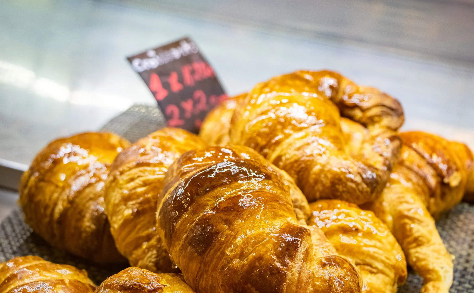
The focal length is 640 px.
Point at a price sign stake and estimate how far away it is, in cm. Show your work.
Pixel: (180, 82)
Opposite edges: (153, 48), (205, 114)
Size in the image = √((205 - 153)² + (114 - 48)²) = 84 px
Real size ≈ 7.9 cm
Depth = focal length · real size / size in the image = 640 · 7.9 / 84 = 60.2 cm
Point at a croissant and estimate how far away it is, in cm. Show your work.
Pixel: (316, 132)
Opposite edges: (218, 106), (397, 153)
Size in the image = √((397 - 218)² + (153 - 106)²) = 185 px
Real size ≈ 12.7 cm
Depth = focal length · real size / size in the image = 640 · 12.7 / 185 = 43.9 cm
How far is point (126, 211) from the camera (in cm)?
42.0
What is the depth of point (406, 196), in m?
0.449
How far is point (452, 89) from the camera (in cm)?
69.6
